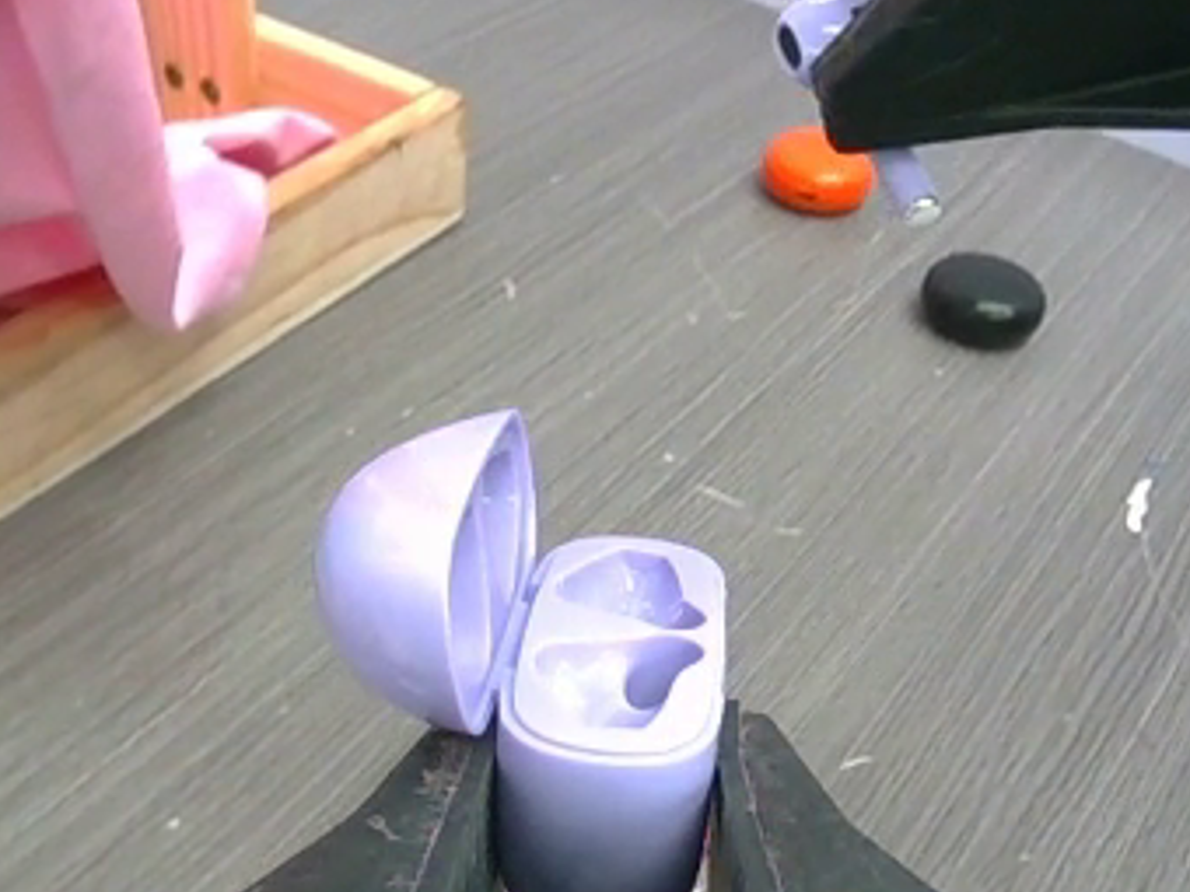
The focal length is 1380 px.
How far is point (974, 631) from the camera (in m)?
0.43
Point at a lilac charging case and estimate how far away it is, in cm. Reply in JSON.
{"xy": [586, 652], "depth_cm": 13.1}
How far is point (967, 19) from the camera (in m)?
0.16
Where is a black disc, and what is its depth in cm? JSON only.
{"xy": [981, 302], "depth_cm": 53.3}
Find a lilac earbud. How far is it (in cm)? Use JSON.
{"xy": [827, 12], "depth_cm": 17.1}
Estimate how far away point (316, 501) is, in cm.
43.6
